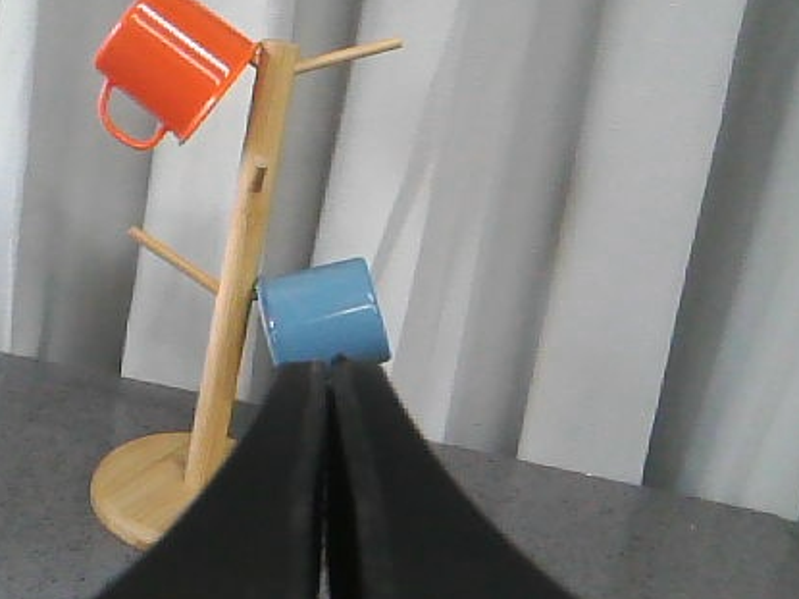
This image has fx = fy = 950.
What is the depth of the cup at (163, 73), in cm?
51.0
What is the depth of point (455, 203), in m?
0.69
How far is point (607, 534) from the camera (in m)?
0.65
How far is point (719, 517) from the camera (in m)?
0.70
